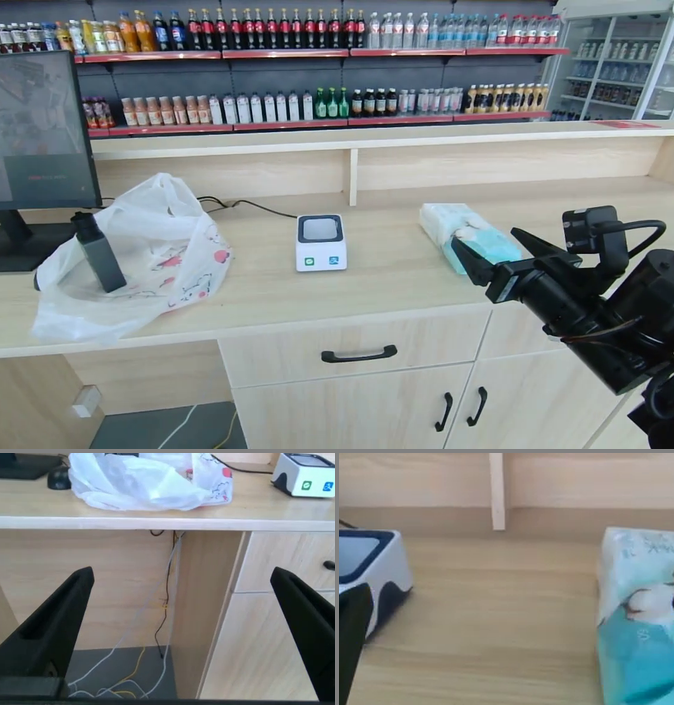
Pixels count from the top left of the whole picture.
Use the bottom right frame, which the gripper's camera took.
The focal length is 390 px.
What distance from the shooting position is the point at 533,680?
29.2 cm

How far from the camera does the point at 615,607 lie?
0.898ft

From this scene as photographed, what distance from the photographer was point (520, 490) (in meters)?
0.63

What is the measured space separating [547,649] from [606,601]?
0.218 feet

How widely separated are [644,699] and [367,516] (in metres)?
0.55

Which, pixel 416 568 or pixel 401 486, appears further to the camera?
pixel 401 486

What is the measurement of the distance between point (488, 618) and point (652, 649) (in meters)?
0.17

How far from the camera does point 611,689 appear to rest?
24.7 cm

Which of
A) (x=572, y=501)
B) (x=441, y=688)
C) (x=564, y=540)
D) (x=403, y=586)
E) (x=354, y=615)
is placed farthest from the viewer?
(x=572, y=501)

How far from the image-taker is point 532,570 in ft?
1.48

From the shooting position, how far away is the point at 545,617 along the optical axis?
0.37 meters

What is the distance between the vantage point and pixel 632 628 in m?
0.25

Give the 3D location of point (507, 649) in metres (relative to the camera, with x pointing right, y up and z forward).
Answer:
(0.001, -0.060, 0.326)

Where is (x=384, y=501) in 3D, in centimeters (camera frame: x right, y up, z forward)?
(-21.3, 13.5, 69.0)

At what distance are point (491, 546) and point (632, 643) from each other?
11.79 inches

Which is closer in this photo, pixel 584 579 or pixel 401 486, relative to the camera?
pixel 584 579

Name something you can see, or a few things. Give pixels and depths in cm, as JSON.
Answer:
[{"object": "pack", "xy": [649, 645], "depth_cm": 23.5}]

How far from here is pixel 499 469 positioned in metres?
0.53
